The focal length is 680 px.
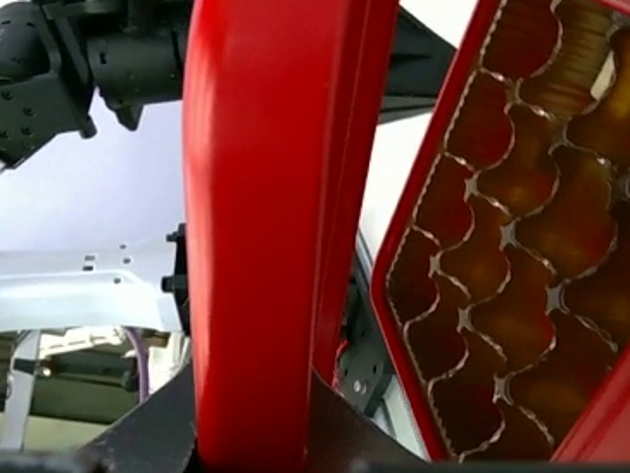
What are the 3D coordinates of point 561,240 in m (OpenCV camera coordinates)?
(0.098, 0.002, 0.279)

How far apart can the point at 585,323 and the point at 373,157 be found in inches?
13.64

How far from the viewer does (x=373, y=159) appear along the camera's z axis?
585 millimetres

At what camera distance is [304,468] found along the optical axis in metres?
0.077

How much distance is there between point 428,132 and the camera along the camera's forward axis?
1.181ft

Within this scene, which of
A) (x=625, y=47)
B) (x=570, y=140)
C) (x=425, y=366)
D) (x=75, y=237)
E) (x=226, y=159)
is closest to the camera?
(x=226, y=159)

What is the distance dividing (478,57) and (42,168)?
24.56 inches

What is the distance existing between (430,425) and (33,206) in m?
0.677

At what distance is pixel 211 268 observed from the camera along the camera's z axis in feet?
0.209

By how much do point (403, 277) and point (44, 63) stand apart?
0.224 meters

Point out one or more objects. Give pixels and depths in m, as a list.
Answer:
- lid [277,161]: 0.057 m

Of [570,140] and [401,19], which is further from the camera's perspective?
[401,19]

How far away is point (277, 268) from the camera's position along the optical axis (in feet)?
0.208

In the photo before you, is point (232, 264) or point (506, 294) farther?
point (506, 294)

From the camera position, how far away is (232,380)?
2.70 inches

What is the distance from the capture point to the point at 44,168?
2.624 ft

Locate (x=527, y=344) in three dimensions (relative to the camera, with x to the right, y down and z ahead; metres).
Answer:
(0.086, 0.044, 0.281)

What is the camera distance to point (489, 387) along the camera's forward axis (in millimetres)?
292
